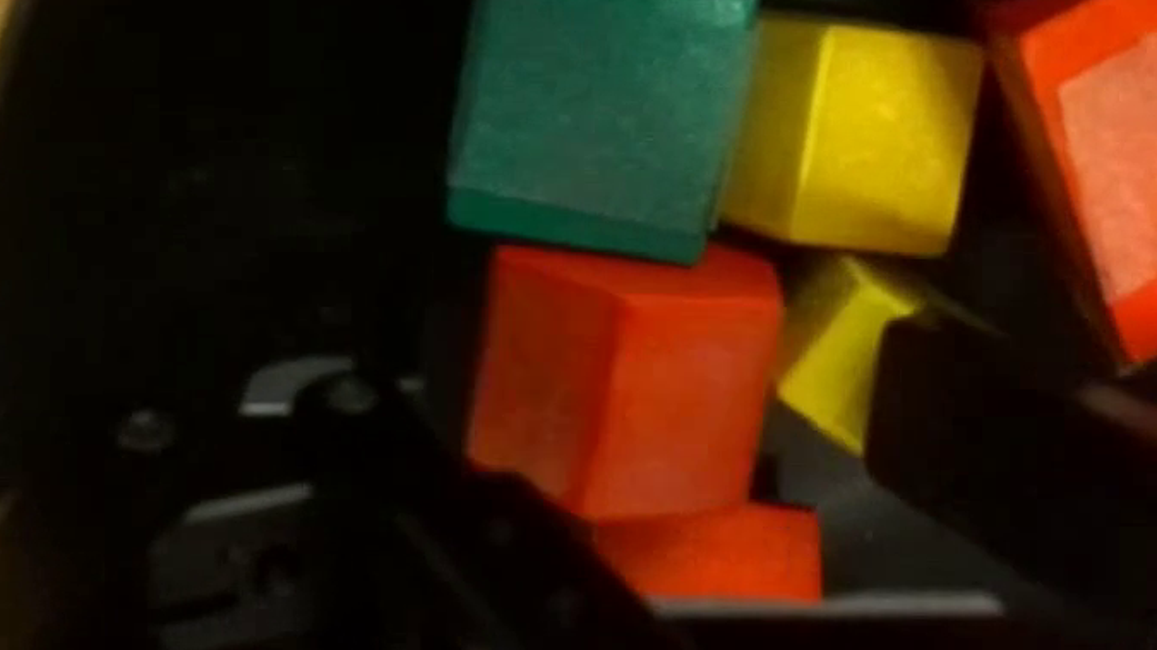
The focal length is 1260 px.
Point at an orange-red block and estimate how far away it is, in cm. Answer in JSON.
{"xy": [628, 345], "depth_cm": 14.7}
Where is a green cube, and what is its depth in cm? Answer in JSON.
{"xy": [612, 50], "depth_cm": 15.2}
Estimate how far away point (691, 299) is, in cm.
14.8
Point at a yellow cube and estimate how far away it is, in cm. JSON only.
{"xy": [856, 136], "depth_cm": 15.5}
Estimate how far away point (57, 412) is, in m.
0.143
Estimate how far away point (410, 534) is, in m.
0.095
